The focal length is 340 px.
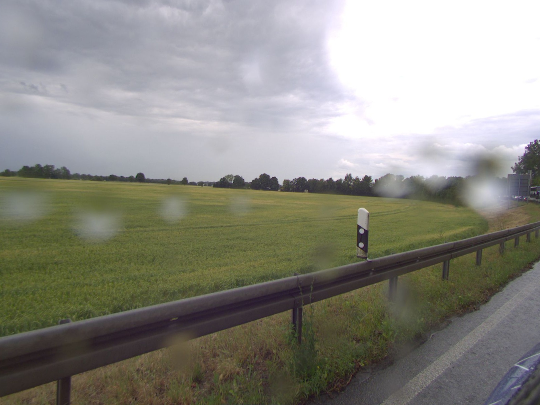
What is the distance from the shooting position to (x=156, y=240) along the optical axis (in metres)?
16.0

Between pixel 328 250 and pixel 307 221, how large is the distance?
15.5 meters

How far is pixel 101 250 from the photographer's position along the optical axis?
505 inches

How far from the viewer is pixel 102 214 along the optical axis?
92.0 ft

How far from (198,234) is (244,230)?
359 cm

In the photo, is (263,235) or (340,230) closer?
(263,235)

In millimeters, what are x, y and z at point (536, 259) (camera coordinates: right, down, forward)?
(6475, 1337, 8448)

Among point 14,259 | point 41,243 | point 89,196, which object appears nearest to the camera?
point 14,259

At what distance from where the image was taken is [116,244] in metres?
14.2

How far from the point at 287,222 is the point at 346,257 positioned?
15.0m

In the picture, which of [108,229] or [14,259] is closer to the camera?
[14,259]

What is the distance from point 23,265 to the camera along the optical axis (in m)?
10.1

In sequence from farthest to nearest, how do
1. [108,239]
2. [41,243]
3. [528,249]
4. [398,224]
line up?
[398,224] > [108,239] > [41,243] > [528,249]

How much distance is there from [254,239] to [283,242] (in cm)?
206

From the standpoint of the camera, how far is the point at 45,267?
33.1ft

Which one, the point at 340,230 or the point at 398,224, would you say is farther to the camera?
the point at 398,224

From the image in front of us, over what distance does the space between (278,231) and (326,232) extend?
11.5 feet

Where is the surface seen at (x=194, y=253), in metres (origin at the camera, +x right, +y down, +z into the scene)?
(-3.11, 2.01, 13.67)

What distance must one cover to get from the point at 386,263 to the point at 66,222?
62.5 ft

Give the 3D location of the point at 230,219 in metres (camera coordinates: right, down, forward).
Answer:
(-3.53, 1.45, 29.84)

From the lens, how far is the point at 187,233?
64.1ft

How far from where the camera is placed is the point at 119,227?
20.1 metres

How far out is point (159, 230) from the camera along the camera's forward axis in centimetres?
1961
